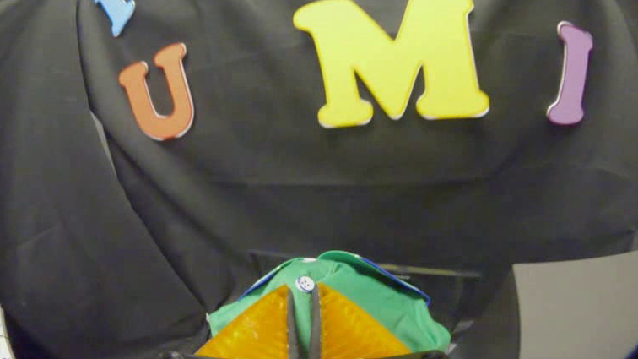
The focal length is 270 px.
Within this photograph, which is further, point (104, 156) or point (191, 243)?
point (191, 243)

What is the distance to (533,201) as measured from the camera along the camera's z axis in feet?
1.772

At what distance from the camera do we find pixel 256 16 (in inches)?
18.53

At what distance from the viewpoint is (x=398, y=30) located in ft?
1.392

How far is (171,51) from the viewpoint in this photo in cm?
55.2

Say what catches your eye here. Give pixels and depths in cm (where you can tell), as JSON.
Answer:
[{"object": "green garment", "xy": [379, 301]}, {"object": "pale flat panel", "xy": [591, 327]}, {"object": "small white button", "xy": [306, 284]}, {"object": "black cloth wall", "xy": [282, 175], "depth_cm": 67.7}]

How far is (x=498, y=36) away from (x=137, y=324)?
1.630 metres

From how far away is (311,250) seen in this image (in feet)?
2.669

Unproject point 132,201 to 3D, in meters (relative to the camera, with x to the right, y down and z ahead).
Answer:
(-0.673, 0.094, 0.816)

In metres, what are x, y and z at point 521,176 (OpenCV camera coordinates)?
(0.490, -0.008, 0.522)

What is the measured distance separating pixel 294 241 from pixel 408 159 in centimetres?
44.6

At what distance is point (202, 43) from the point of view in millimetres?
531

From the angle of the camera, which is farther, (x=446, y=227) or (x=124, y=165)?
(x=124, y=165)

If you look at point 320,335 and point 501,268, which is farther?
point 501,268

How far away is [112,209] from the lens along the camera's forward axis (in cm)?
73.8

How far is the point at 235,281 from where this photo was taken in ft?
3.451

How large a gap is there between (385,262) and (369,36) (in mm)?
682

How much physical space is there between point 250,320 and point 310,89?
1.728ft
